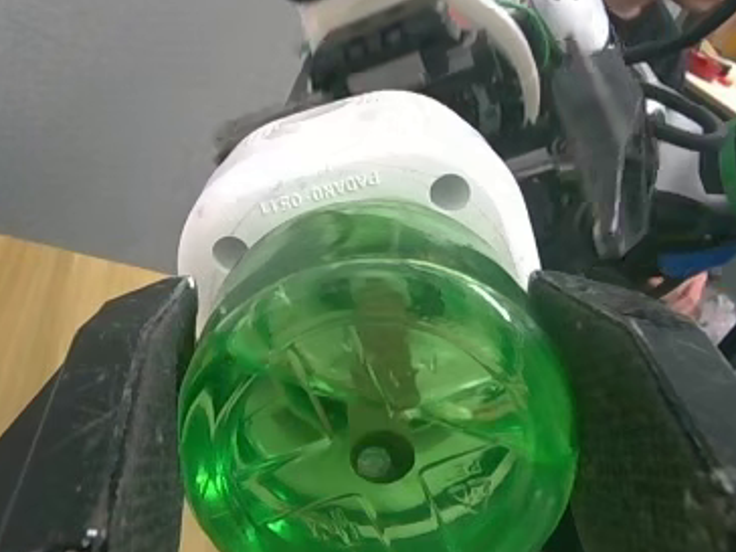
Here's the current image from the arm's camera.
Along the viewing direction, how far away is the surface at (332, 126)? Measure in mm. 116
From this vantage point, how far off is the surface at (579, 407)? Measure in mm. 86
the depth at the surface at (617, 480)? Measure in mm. 78
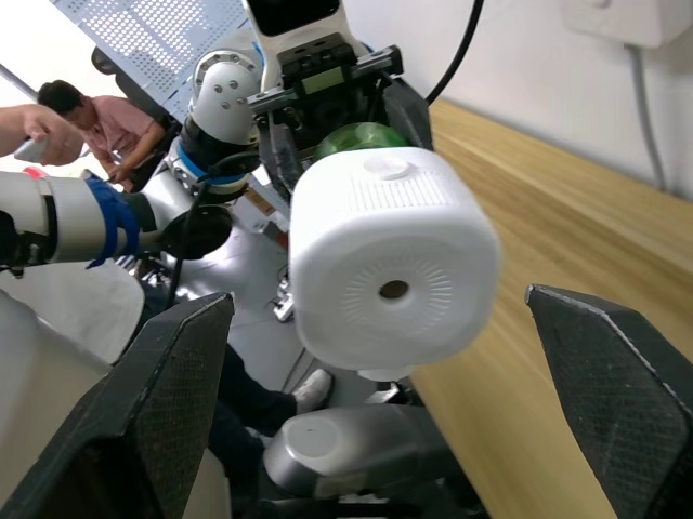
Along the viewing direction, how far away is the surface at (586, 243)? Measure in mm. 428
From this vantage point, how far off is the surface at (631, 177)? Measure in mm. 459
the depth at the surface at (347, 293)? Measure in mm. 115
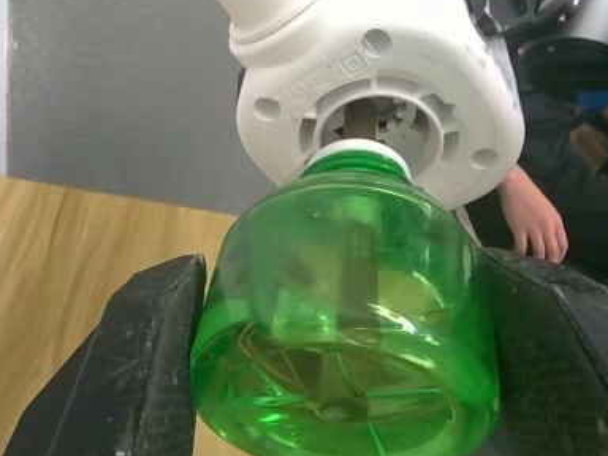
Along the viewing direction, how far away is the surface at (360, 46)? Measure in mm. 112
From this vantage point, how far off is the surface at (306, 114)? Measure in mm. 123
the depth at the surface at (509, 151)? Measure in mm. 128
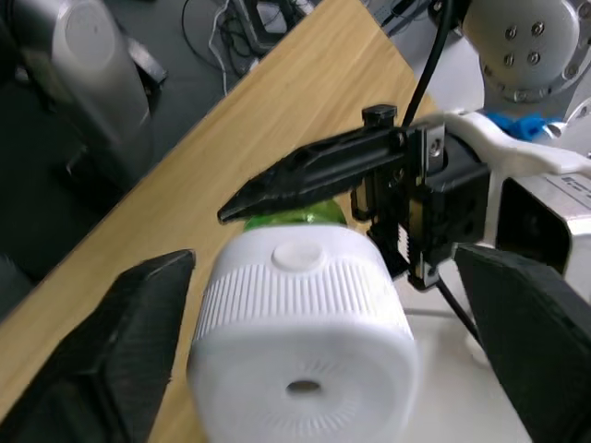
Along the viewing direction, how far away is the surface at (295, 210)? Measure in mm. 125
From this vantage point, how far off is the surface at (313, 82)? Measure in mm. 484
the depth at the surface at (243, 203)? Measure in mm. 125
